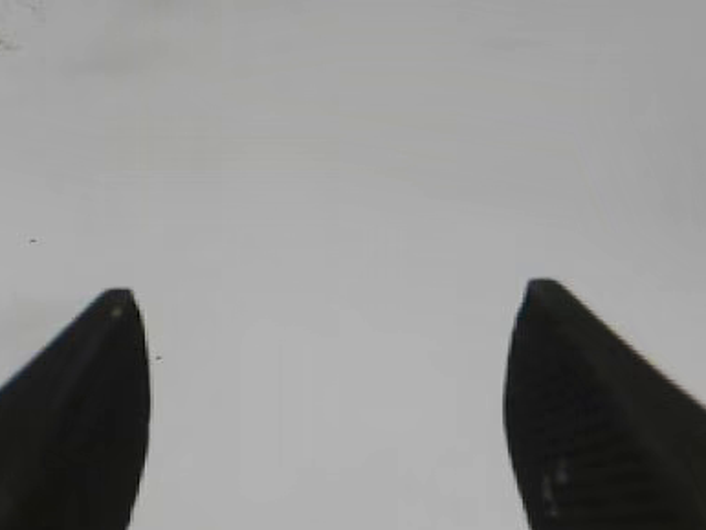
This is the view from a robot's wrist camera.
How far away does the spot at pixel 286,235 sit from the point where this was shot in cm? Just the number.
37.4

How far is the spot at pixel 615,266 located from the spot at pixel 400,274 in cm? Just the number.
8.6

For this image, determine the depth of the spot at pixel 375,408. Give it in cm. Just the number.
33.5

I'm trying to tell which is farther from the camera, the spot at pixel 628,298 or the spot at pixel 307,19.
spot at pixel 307,19

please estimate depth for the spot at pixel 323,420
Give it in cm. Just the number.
33.2

